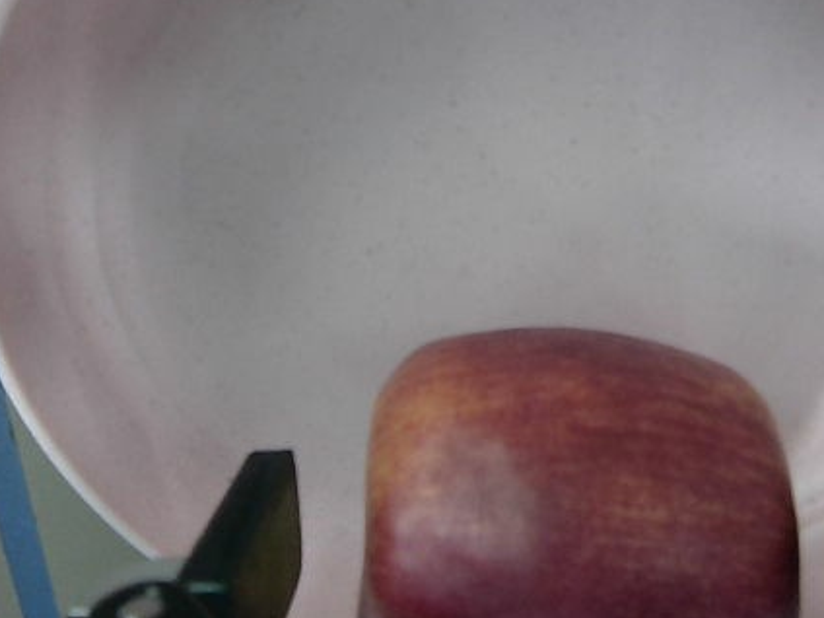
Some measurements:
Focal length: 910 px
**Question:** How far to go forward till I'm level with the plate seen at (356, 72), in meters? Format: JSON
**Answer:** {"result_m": 0.005}

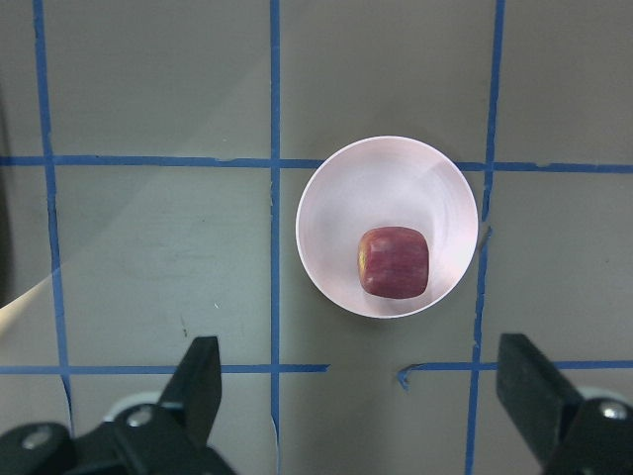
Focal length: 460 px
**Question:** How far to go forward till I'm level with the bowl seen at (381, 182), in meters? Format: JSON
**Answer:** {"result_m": 0.360}

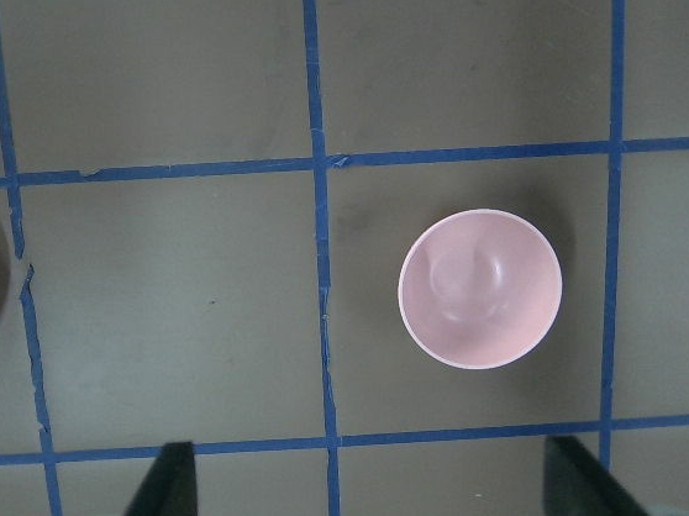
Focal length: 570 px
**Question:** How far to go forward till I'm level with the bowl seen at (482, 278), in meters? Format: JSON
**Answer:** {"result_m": 0.305}

